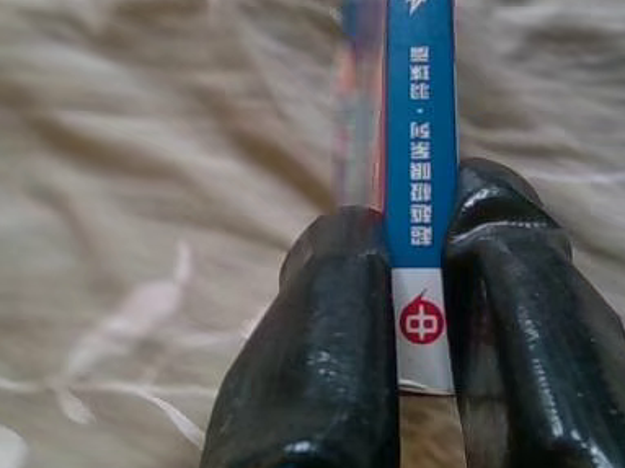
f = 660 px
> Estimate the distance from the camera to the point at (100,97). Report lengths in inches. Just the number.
12.3
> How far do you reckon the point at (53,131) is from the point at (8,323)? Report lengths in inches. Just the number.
3.5
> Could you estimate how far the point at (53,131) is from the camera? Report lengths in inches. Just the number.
12.3
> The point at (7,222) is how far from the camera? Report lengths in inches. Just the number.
11.9
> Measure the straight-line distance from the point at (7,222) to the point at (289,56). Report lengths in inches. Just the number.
5.7
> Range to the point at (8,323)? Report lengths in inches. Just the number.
11.3
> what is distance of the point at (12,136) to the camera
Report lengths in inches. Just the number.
12.5
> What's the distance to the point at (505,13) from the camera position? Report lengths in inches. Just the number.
11.2
